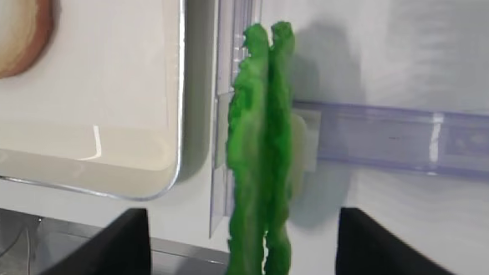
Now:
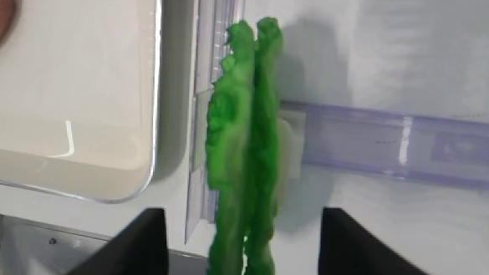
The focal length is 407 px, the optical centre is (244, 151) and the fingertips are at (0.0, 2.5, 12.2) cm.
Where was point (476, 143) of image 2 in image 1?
out of view
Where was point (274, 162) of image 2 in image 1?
[287, 148]
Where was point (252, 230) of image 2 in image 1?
[268, 212]
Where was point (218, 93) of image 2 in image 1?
[236, 90]
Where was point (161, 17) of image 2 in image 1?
[185, 26]
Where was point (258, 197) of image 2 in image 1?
[274, 182]
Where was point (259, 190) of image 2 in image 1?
[275, 175]
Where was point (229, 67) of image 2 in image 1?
[245, 64]
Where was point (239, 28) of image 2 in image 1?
[253, 29]
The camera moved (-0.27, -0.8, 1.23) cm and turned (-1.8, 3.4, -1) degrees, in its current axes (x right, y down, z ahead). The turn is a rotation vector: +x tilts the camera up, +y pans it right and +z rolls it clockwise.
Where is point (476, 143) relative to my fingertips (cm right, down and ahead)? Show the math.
In image 1: out of view, so can't triangulate
Estimated depth ≈ 20.1 cm
Right of the camera = (x - centre x) * depth / focal length = (476 - 244) * 20.1 / 407 = 11.5 cm
Down from the camera = (y - centre y) * depth / focal length = (143 - 151) * 20.1 / 407 = -0.4 cm
From the fingertips = (right, down, depth) - fingertips = (11.5, -0.4, 20.1) - (0.0, 2.5, 12.2) = (11.5, -2.9, 7.9) cm
Is that point where the fingertips would close? no
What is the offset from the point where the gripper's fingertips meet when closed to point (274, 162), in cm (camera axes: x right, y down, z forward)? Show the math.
In image 1: (287, 148)
Lens distortion: small
Corrected for the turn = (287, 148) rotated by (1.8, -3.4, 1) degrees = (263, 136)
Shift in y = 136 - 162 = -26 px
Pixels from centre = 136 - 151 = -15 px
Depth = (focal length * move down - pixels from centre * move ahead) / shift = (407 * (-0.8) - (-15) * 1.23) / (-26) = (-325.6 - (-18.45)) / (-26) = -307.15 / (-26) = 11.8 cm
Right of the camera = (x - centre x) * depth / focal length = (274 - 244) * 11.8 / 407 = 0.9 cm
Down from the camera = (y - centre y) * depth / focal length = (162 - 151) * 11.8 / 407 = 0.3 cm
From the fingertips = (right, down, depth) - fingertips = (0.9, 0.3, 11.8) - (0.0, 2.5, 12.2) = (0.9, -2.2, -0.4) cm
Is that point where the fingertips would close? no
